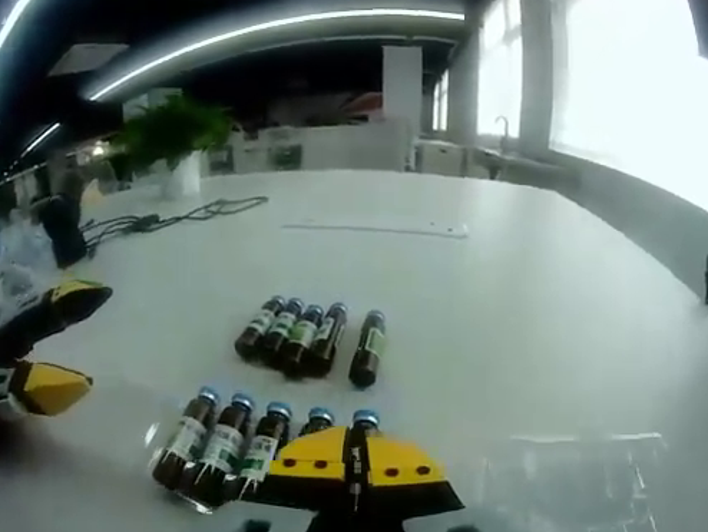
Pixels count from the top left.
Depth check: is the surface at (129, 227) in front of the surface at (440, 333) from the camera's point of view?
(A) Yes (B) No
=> B
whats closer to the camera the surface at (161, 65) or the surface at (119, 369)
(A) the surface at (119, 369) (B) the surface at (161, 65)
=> A
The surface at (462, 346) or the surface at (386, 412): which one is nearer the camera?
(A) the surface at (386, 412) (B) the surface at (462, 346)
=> A
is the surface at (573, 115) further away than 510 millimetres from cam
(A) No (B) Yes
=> B
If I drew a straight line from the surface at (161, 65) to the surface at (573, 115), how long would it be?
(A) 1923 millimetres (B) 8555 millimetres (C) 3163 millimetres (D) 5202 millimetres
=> D
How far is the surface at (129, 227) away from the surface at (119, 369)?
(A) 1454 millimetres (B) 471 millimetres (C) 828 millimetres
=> B
